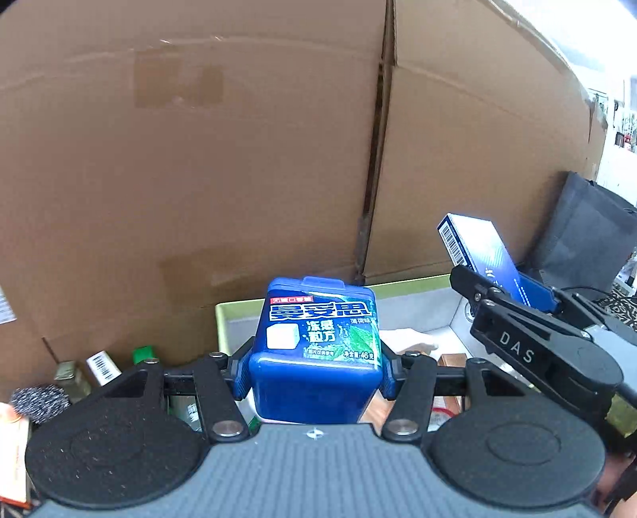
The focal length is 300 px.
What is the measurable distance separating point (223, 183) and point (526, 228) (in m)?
0.530

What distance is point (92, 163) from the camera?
157mm

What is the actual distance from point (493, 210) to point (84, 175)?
1.593ft

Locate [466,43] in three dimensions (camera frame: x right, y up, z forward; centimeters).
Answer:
(16.9, 25.4, 22.3)

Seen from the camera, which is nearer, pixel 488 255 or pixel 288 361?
pixel 288 361

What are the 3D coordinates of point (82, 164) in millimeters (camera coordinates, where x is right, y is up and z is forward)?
(-165, 77, 153)

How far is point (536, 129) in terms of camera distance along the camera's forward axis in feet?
1.131

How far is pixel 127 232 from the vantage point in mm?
195

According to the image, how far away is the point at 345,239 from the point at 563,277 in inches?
18.72

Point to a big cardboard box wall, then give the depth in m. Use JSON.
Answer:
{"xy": [239, 159], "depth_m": 0.212}

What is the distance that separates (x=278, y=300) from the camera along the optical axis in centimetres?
13.2

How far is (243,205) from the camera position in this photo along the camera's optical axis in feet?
0.763

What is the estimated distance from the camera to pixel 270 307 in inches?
5.02

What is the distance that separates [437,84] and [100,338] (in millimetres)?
413

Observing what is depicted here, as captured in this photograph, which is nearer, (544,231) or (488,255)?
(488,255)

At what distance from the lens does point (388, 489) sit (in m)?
0.043

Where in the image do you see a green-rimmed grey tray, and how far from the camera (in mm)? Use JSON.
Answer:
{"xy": [239, 314], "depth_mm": 245}

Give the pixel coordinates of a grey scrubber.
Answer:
[38, 403]

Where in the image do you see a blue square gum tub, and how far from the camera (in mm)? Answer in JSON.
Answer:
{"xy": [318, 351], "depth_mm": 107}

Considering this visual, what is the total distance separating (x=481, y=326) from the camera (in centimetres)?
14.5

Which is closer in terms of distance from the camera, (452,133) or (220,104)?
(220,104)
